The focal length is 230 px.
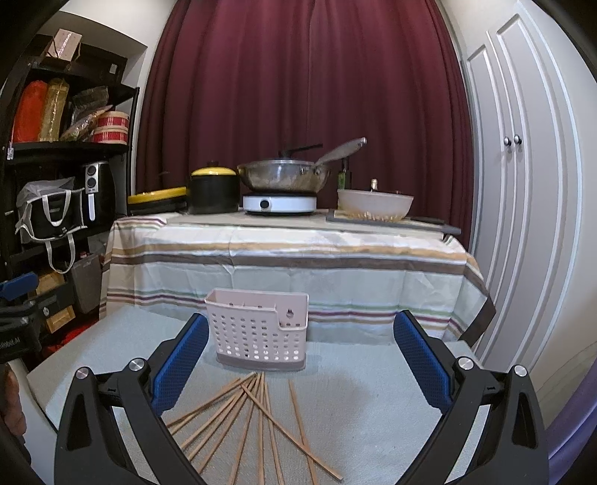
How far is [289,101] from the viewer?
0.955 m

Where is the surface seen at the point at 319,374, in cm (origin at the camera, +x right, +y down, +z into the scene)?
(3.7, 23.9, 40.0)

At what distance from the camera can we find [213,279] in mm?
614

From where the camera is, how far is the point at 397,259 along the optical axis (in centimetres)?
52.1

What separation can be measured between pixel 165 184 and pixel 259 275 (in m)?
0.923

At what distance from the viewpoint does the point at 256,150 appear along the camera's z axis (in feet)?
3.380

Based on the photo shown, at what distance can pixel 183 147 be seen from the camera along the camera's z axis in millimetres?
1044

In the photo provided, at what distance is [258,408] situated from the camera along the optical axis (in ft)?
1.023

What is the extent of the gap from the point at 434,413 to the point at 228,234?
640 mm

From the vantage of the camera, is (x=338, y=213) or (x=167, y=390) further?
(x=338, y=213)

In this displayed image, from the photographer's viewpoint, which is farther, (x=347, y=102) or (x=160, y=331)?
(x=347, y=102)

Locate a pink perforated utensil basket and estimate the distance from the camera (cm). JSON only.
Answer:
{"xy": [258, 328], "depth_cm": 38.1}

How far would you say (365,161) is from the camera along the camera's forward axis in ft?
3.186

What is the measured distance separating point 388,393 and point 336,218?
461 mm

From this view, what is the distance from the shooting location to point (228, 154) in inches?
41.72

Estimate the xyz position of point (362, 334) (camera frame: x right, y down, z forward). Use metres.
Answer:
(0.166, 0.224, 0.578)

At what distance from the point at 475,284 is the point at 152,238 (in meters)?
0.967

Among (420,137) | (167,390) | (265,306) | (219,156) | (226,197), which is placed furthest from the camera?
(219,156)

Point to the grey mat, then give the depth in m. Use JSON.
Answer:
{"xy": [358, 396], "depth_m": 0.339}
